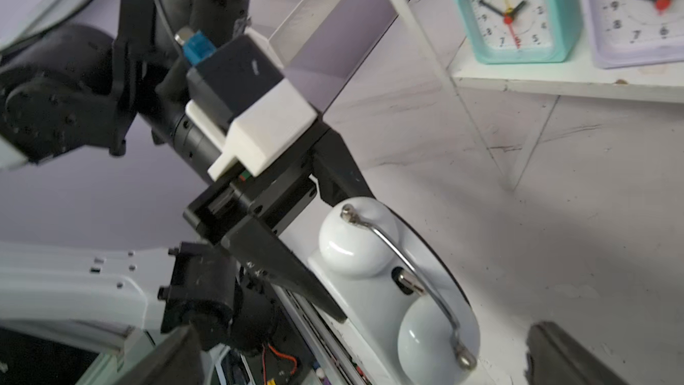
- hand lined up w/ the clock located at (386, 288) to within 2cm? True or false?
- false
- How far in front of the tool tip does the clock located at (386, 288) sit along the approach axis, ignoring sideways offset?
- 4.6cm
